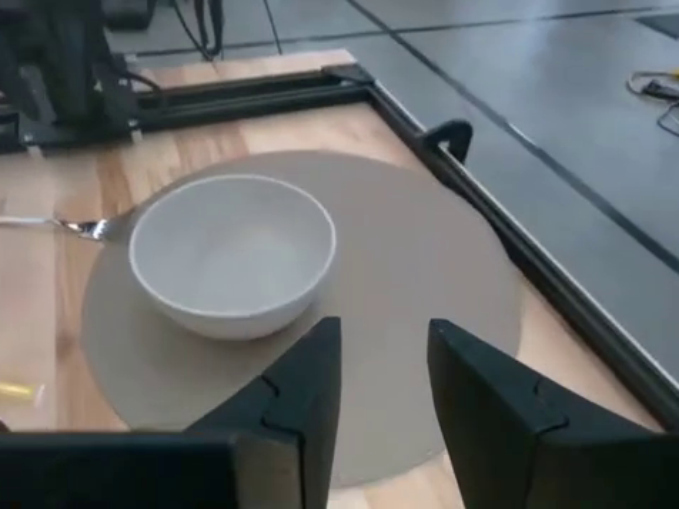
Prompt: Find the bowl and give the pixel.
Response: (x=231, y=254)

